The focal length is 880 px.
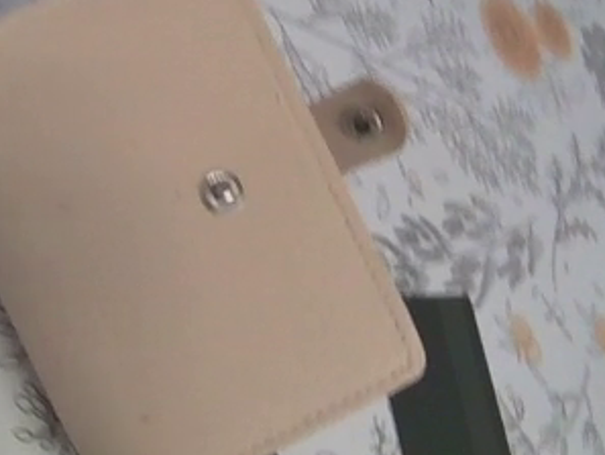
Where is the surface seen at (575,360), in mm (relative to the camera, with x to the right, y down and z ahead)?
(98, 49, 351)

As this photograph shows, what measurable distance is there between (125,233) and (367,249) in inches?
1.95

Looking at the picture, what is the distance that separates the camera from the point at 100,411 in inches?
6.93

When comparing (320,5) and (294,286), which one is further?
(320,5)

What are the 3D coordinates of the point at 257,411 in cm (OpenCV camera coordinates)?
(-1.0, 3.7, 17.9)

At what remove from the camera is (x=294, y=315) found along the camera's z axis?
0.593 ft

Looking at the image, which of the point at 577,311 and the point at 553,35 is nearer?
the point at 577,311

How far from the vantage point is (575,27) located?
0.452 metres

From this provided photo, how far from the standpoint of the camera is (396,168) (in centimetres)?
30.8

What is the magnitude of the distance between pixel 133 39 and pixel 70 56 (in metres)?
0.013

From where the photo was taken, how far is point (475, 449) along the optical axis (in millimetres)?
290

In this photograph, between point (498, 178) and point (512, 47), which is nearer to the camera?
point (498, 178)

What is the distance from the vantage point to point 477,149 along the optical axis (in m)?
0.349

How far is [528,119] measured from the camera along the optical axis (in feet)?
1.270

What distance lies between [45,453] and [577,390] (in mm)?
223

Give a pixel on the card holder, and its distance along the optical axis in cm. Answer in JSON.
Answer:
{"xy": [155, 221], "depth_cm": 17.6}

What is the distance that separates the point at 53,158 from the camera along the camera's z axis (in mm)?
173

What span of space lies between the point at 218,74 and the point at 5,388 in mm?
80
